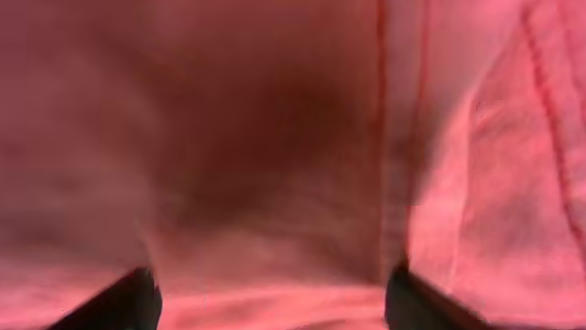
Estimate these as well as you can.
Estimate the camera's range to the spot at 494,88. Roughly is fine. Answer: 3 inches
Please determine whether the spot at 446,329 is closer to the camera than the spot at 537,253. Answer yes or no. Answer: Yes
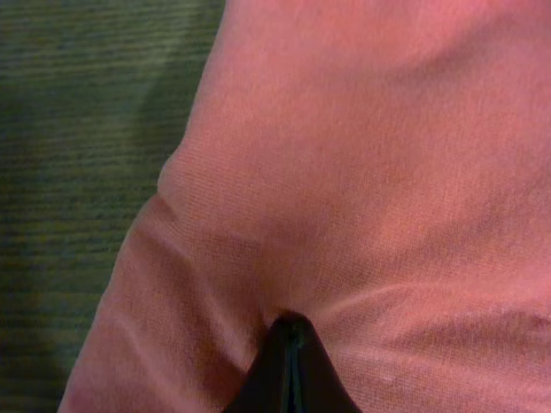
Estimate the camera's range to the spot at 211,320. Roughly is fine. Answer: 4 inches
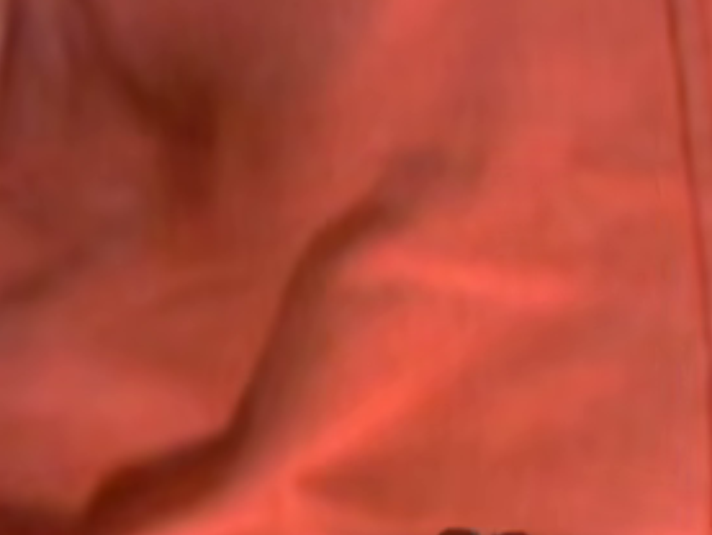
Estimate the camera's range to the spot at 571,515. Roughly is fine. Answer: 7 inches
